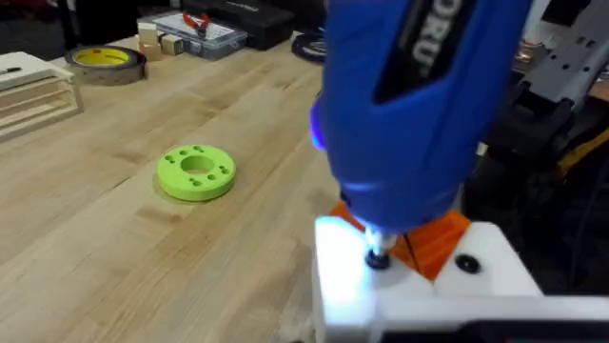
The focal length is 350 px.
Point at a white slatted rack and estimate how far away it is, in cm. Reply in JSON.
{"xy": [33, 90], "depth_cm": 44.2}
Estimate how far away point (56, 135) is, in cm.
43.5
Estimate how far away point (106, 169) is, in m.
0.403
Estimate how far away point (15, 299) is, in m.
0.270
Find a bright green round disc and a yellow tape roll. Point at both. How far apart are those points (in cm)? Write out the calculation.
Bright green round disc: pixel (194, 173), depth ≈ 41.9 cm
Yellow tape roll: pixel (100, 61), depth ≈ 58.3 cm
Offset across the image ≈ 28.2 cm
Depth offset = 58.3 - 41.9 = 16.4 cm
Straight-line distance = √(offset across the image² + depth offset²) = √(28.2² + 16.4²) = 32.6 cm
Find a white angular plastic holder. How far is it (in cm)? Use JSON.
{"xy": [382, 286], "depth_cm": 11.9}
